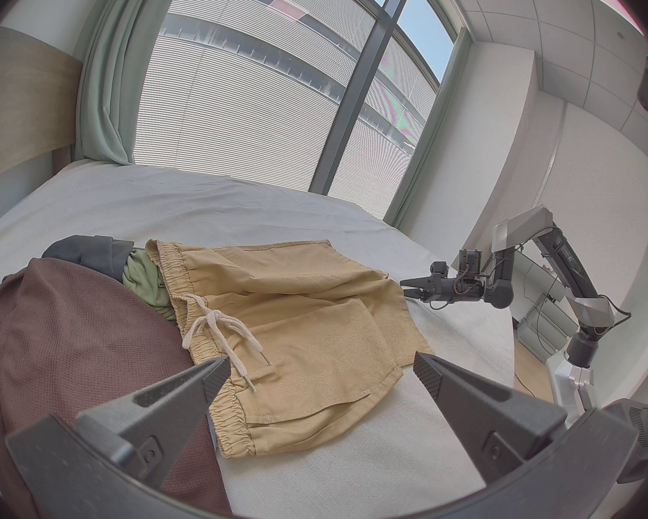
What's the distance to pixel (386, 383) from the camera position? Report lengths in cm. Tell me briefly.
23.5 cm.
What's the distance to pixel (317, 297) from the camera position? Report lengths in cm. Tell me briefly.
33.5 cm.
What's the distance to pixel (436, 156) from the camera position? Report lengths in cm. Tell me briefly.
177.0 cm.
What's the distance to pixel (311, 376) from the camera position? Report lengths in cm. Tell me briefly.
22.1 cm.
